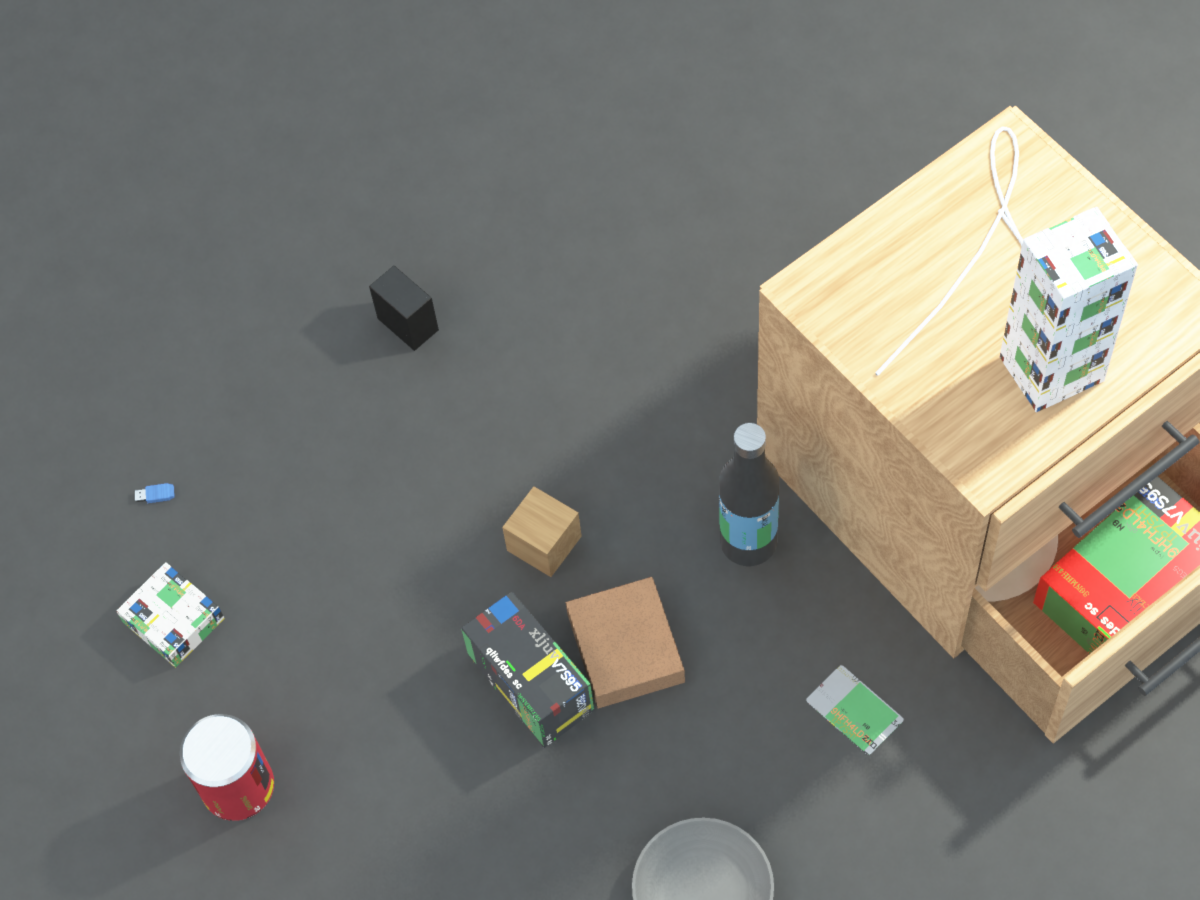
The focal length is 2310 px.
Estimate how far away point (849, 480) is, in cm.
229.2
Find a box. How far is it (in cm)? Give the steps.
Pixel: (1066, 308)
Endpoints: (1011, 298), (1121, 321)
Size in the image = √((1121 − 1011)² + (321 − 298)²) = 112 px
Real size ≈ 9.7 cm
Depth = focal length × real size ÷ size in the image = 2310 × 9.7 ÷ 112 = 200.1 cm
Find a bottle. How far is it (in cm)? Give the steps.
Pixel: (749, 500)
Endpoints: (719, 494), (778, 494)
Size in the image = 778 − 719 = 59 px
Real size ≈ 5.8 cm
Depth = focal length × real size ÷ size in the image = 2310 × 5.8 ÷ 59 = 227.1 cm
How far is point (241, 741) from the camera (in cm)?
223.4
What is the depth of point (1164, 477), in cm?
242.5
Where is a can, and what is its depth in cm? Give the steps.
Pixel: (227, 767)
Endpoints: (193, 785), (260, 750)
Size in the image = √((260 − 193)² + (785 − 750)²) = 76 px
Real size ≈ 7.2 cm
Depth = focal length × real size ÷ size in the image = 2310 × 7.2 ÷ 76 = 218.8 cm
